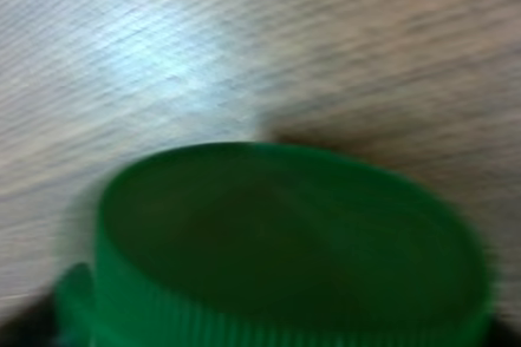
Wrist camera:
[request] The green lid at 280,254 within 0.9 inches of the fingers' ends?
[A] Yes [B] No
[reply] [B]
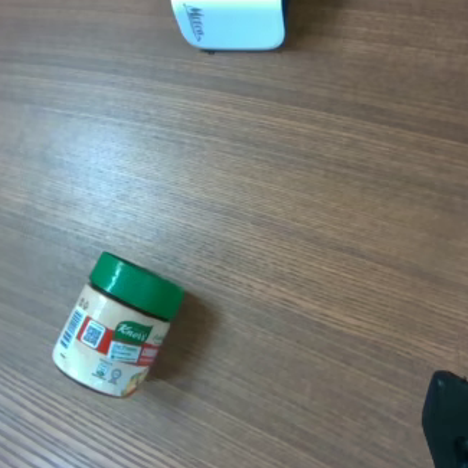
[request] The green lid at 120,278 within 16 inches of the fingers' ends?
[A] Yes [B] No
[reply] [A]
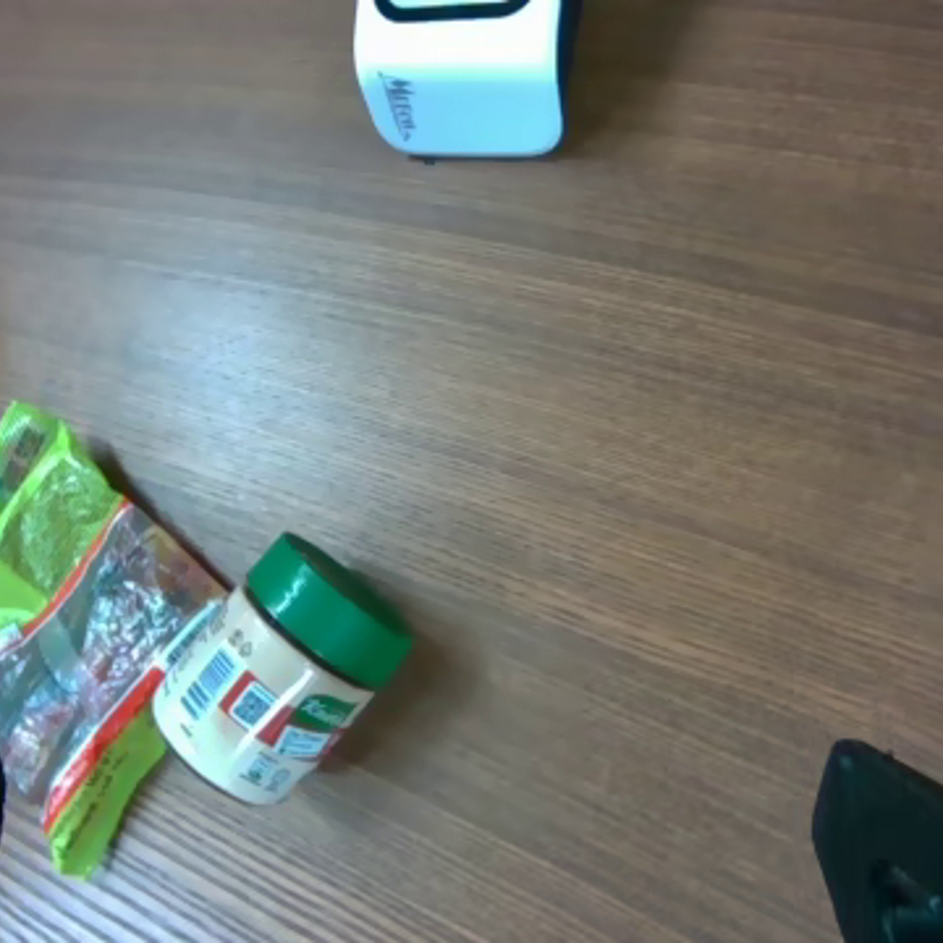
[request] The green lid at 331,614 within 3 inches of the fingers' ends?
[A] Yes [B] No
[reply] [B]
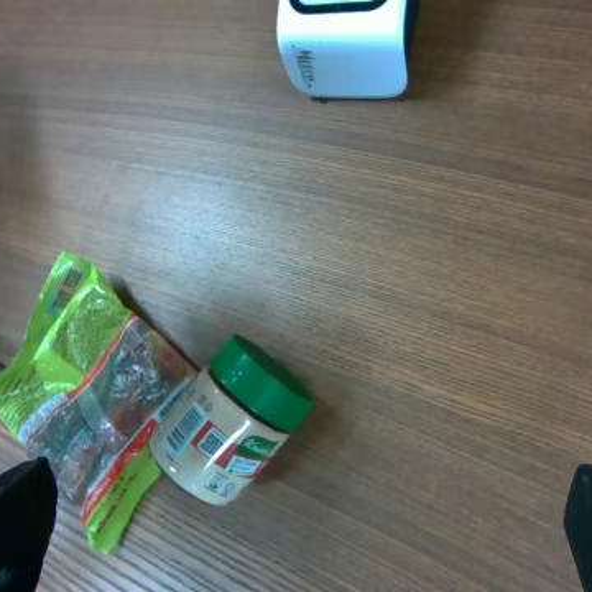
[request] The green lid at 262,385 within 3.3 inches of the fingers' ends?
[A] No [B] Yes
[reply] [A]
